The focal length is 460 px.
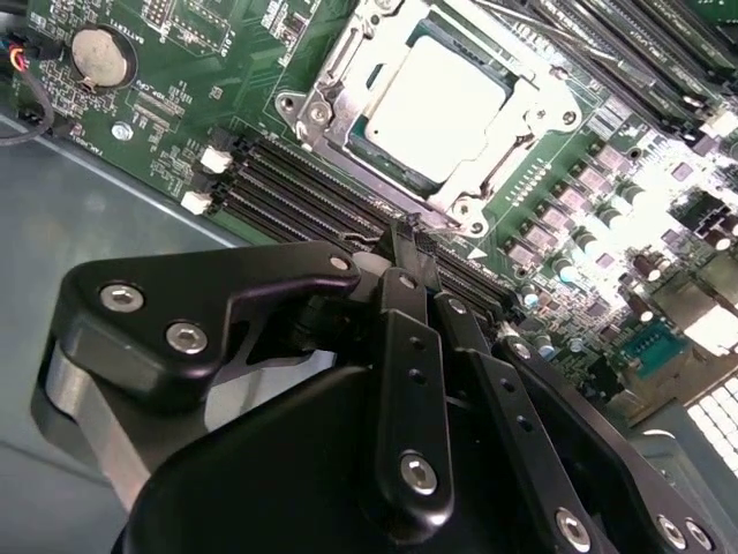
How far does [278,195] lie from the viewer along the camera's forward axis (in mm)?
194

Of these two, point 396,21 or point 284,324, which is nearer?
point 284,324

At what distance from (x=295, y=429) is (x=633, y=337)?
0.688 feet

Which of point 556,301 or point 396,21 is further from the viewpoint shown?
point 556,301

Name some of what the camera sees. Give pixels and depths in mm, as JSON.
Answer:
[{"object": "cpu cover", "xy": [525, 139], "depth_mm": 177}]

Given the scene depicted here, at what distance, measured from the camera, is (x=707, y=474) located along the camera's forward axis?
178 millimetres

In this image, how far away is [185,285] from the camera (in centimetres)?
8.3

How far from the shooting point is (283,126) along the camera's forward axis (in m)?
0.182

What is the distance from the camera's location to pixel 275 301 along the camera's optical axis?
3.84 inches

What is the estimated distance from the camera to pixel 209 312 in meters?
0.080

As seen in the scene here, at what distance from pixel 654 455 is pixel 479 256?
0.357 ft

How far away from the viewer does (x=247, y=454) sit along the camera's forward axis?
0.212ft

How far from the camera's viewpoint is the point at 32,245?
20.3cm

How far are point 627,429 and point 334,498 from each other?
202 mm

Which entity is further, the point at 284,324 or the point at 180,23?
the point at 180,23

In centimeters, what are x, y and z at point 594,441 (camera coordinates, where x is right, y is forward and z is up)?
(4.8, 9.6, -3.6)

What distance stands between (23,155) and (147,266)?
0.143m

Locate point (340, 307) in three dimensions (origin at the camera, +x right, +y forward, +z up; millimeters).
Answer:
(-6, 111, -8)
